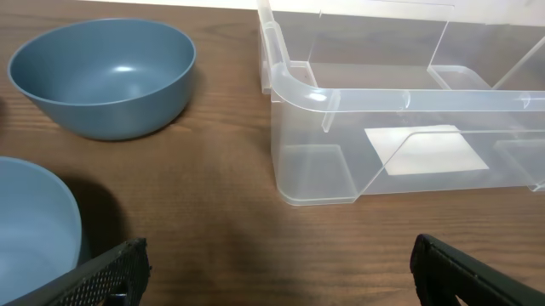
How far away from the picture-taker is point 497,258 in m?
0.24

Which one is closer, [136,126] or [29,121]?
[136,126]

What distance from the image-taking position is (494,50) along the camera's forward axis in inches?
15.48

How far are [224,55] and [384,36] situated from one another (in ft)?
0.79

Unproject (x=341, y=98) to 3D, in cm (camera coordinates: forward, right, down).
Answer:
(15.2, 3.7, -3.1)

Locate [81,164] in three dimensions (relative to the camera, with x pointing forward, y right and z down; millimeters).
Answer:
(259, -182, 10)

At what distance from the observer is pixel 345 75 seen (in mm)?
406

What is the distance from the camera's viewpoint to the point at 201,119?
31.8 cm

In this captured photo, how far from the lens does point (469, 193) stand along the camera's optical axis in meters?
0.28

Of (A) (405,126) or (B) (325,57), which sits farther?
(B) (325,57)

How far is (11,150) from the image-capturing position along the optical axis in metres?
0.26

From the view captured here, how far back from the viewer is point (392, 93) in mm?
161

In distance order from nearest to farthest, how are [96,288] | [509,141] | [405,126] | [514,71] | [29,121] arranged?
[96,288]
[405,126]
[509,141]
[29,121]
[514,71]

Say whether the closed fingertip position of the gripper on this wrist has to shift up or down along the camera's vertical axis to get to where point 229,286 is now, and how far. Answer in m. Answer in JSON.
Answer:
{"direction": "down", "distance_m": 0.063}

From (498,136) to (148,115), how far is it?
297 mm

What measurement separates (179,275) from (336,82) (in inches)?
12.29

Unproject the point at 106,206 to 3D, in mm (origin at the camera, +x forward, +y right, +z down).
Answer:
(233, -142, 44)

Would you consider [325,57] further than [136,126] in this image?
Yes

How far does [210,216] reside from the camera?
0.777ft

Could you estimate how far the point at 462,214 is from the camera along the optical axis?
0.27 meters

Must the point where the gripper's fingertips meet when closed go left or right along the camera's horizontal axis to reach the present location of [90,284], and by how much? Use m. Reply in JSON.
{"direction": "left", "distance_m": 0.048}

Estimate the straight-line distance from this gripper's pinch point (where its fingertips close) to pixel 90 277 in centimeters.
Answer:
5.3

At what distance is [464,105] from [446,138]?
39 millimetres

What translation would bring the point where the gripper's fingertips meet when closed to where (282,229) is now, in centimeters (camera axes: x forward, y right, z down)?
(14.0, 0.8, 3.1)

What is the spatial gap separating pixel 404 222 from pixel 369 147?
0.319 feet

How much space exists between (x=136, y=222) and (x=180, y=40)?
8.19 inches

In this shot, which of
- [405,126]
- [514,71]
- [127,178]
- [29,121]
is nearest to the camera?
[405,126]
